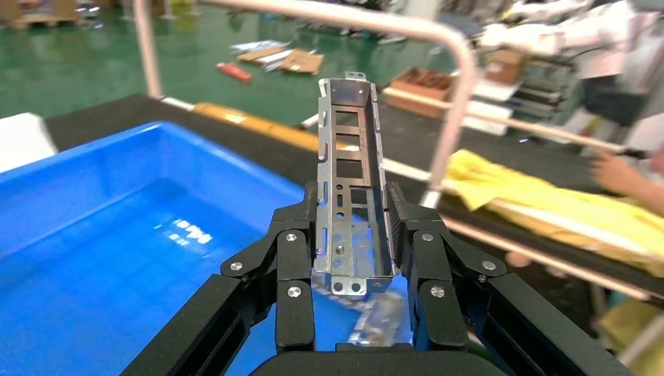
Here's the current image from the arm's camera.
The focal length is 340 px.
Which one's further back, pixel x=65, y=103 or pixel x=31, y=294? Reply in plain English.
Between pixel x=65, y=103 and pixel x=31, y=294, the one lying at greater depth is pixel x=65, y=103.
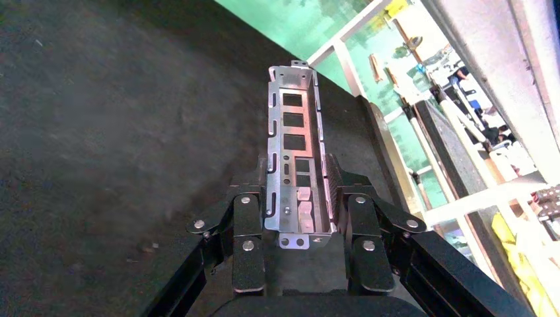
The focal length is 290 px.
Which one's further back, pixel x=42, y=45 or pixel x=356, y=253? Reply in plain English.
Between pixel x=42, y=45 and pixel x=356, y=253, the one lying at greater depth is pixel x=42, y=45.
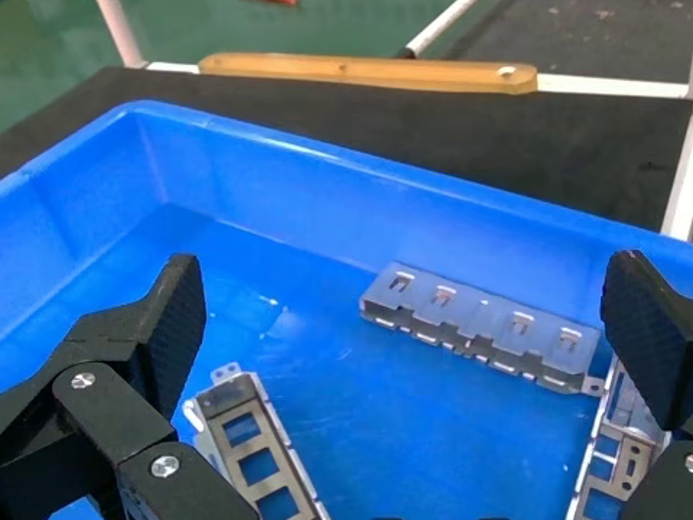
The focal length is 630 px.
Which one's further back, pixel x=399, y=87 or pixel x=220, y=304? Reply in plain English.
Between pixel x=399, y=87 and pixel x=220, y=304, the one lying at greater depth is pixel x=399, y=87.
